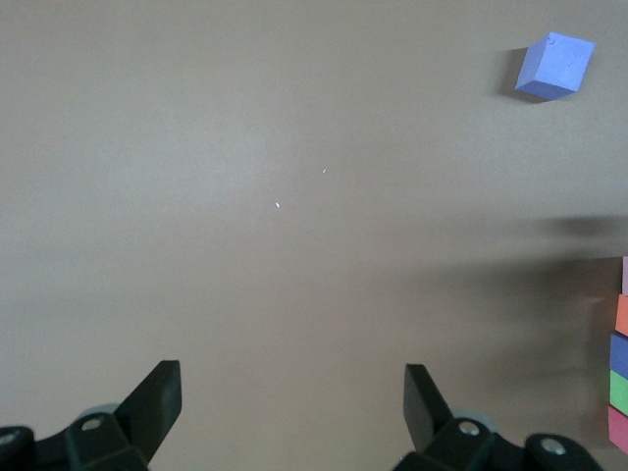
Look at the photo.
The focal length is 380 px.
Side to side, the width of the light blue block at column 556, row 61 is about 0.079 m.
